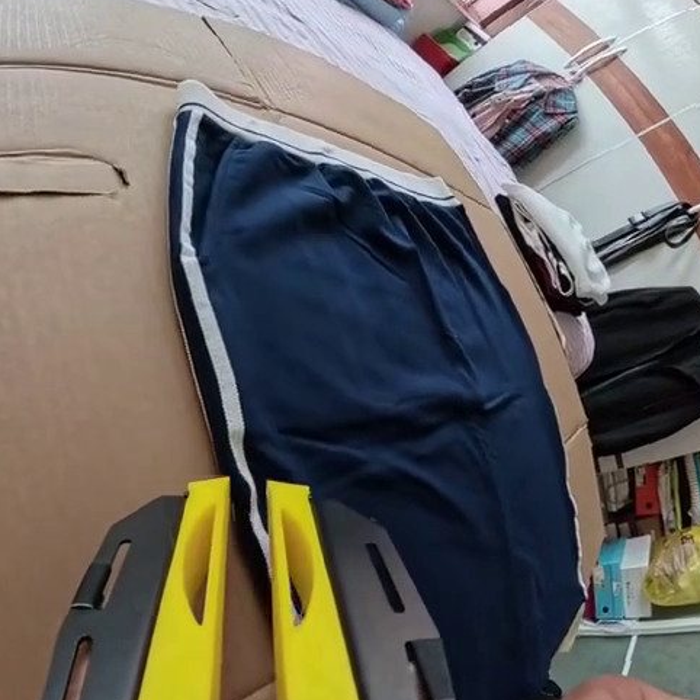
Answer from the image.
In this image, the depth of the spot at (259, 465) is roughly 28.0 centimetres.
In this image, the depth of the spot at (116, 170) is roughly 33.2 centimetres.
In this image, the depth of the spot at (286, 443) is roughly 30.9 centimetres.
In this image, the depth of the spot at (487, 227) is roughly 111.3 centimetres.
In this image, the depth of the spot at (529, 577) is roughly 53.7 centimetres.
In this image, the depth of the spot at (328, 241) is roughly 48.3 centimetres.
